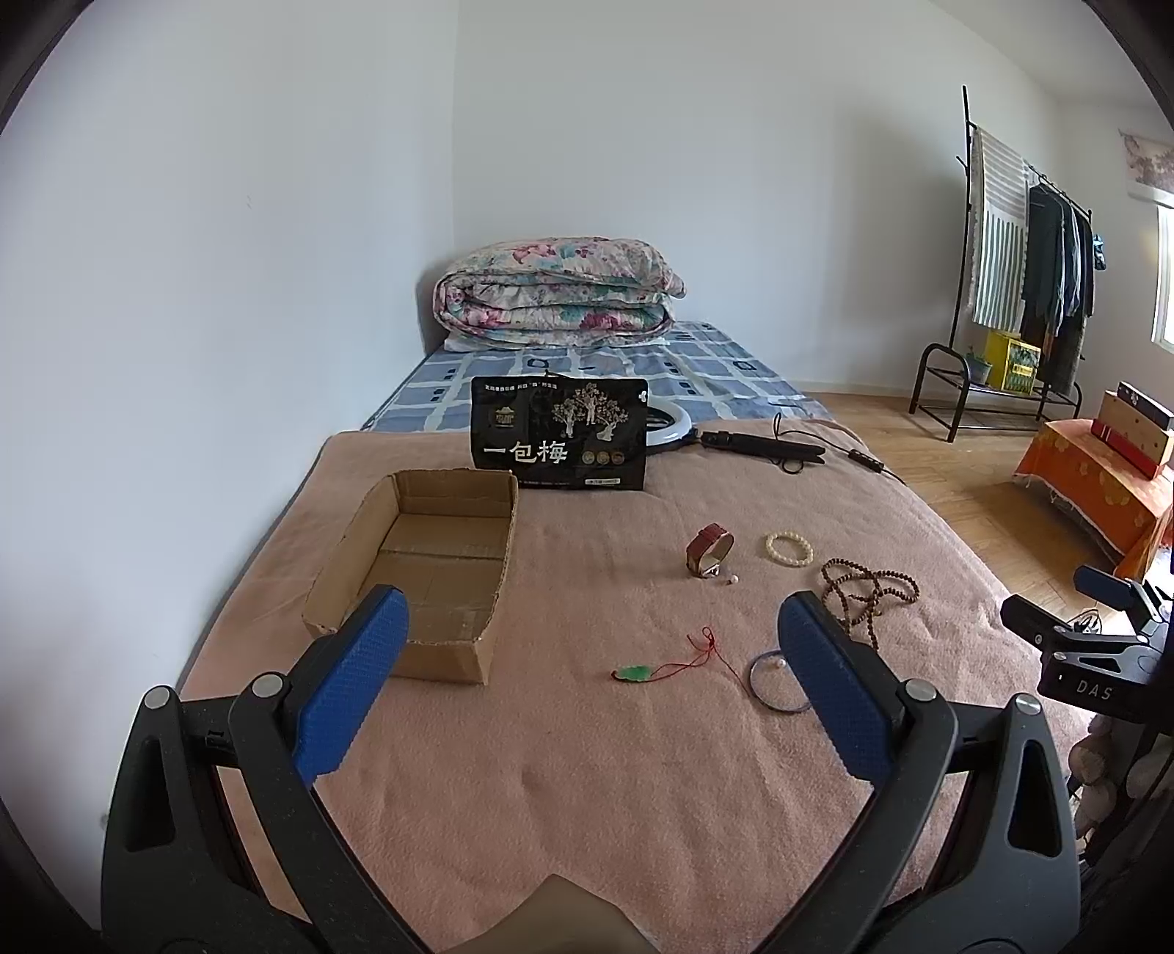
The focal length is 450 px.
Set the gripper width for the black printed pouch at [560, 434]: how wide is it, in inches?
~5.9 in.

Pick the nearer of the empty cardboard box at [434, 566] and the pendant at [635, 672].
The pendant.

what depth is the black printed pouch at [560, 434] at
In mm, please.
~599 mm.

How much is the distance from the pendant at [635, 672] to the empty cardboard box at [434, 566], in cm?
~24.5 cm.

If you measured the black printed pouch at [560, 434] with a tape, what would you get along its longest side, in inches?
~9.3 in.

